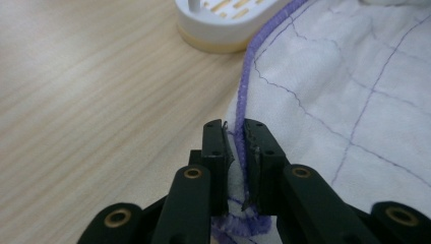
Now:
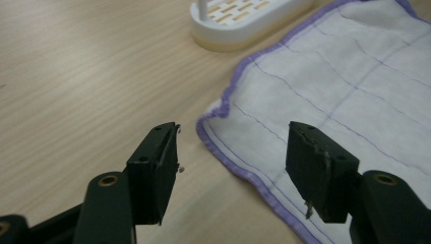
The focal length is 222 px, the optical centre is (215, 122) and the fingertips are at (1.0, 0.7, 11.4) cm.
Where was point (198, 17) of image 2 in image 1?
[188, 7]
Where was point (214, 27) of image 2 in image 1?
[210, 22]
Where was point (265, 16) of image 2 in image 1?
[269, 8]
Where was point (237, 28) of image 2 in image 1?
[237, 23]
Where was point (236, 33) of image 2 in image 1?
[237, 29]
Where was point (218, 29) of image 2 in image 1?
[214, 24]
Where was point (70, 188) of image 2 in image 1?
out of view
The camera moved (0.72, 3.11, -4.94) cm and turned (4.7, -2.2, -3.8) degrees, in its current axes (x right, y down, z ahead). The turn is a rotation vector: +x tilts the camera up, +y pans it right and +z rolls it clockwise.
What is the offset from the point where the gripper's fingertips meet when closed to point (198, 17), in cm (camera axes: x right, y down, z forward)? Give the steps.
In image 1: (188, 7)
Lens distortion: small
Without the rotation = (188, 7) rotated by (-4.7, 2.2, 3.8) degrees = (204, 28)
Parallax in y = 28 − 17 = 11 px
Pixels from centre = 28 − 122 = -94 px
Depth = (focal length × move down − pixels from centre × move ahead) ÷ parallax = (222 × 3.11 − (-94) × (-4.94)) ÷ 11 = (690.42 − 464.36) ÷ 11 = 226.06 ÷ 11 = 20.6 cm
Right of the camera = (x − centre x) × depth ÷ focal length = (198 − 215) × 20.6 ÷ 222 = -1.6 cm
Down from the camera = (y − centre y) × depth ÷ focal length = (17 − 122) × 20.6 ÷ 222 = -9.7 cm
From the fingertips = (right, down, depth) − fingertips = (-1.6, -9.7, 20.6) − (1.0, 0.7, 11.4) = (-2.6, -10.4, 9.2) cm
Between the fingers? no
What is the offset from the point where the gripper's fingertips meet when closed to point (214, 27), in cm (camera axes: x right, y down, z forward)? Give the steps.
In image 1: (210, 22)
Lens distortion: small
Without the rotation = (210, 22) rotated by (-4.7, 2.2, 3.8) degrees = (224, 43)
Parallax in y = 43 − 27 = 16 px
Pixels from centre = 43 − 122 = -79 px
Depth = (focal length × move down − pixels from centre × move ahead) ÷ parallax = (222 × 3.11 − (-79) × (-4.94)) ÷ 16 = (690.42 − 390.26) ÷ 16 = 300.16 ÷ 16 = 18.8 cm
Right of the camera = (x − centre x) × depth ÷ focal length = (214 − 215) × 18.8 ÷ 222 = -0.1 cm
Down from the camera = (y − centre y) × depth ÷ focal length = (27 − 122) × 18.8 ÷ 222 = -8.0 cm
From the fingertips = (right, down, depth) − fingertips = (-0.1, -8.0, 18.8) − (1.0, 0.7, 11.4) = (-1.1, -8.7, 7.4) cm
Between the fingers? no
